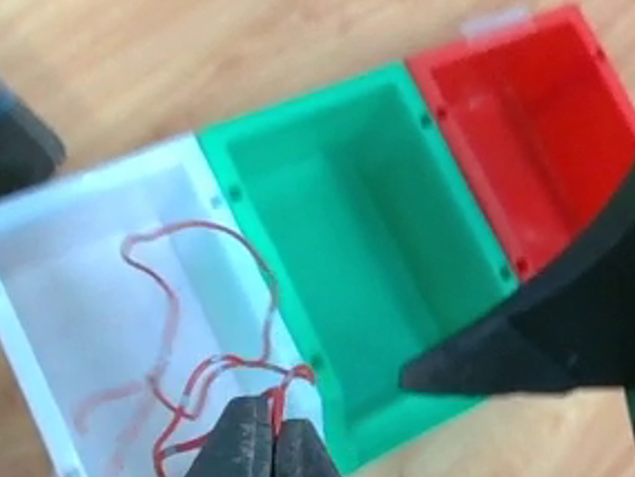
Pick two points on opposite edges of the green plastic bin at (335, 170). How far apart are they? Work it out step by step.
Physical size ≈ 18.0 cm
Opposite edges: (308, 95), (446, 419)
Size in the image = √((446 − 308)² + (419 − 95)²) = 352 px
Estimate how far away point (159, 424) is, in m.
0.499
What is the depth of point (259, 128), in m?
0.470
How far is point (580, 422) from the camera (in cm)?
56.5
